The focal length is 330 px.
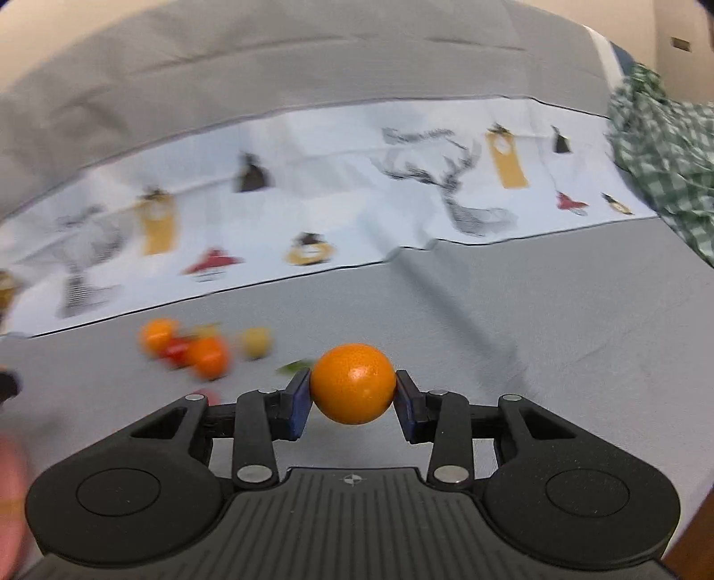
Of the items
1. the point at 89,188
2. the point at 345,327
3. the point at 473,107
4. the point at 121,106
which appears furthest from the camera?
the point at 473,107

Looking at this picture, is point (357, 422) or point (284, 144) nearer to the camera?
point (357, 422)

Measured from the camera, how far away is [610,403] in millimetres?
216

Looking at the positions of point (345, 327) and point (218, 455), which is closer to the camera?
point (218, 455)

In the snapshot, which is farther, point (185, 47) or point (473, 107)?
point (473, 107)

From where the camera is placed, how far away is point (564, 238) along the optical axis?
42.0 centimetres

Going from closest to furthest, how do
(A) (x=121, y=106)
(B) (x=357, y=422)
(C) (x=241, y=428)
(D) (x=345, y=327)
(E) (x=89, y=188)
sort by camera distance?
(C) (x=241, y=428) < (B) (x=357, y=422) < (D) (x=345, y=327) < (A) (x=121, y=106) < (E) (x=89, y=188)

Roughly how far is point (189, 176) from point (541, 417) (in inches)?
21.61

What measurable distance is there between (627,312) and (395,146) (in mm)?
438

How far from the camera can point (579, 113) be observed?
1.869 feet

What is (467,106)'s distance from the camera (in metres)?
0.518

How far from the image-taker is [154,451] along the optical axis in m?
0.058

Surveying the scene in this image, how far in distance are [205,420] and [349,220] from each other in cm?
42.1

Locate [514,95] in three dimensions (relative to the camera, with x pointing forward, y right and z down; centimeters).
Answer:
(52.2, 32.2, -40.9)

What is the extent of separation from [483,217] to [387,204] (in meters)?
0.148

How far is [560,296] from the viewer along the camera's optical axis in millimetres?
327

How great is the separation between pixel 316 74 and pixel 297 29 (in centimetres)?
9.5

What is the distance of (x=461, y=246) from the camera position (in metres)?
0.398

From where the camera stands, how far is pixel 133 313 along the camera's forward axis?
0.363 metres

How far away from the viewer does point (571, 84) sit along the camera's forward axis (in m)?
0.551

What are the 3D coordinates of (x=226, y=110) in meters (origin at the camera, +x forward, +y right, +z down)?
(0.443, -0.203, -0.301)

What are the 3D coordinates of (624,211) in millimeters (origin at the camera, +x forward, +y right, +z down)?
(484, 540, -176)

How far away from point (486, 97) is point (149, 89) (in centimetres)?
59.8
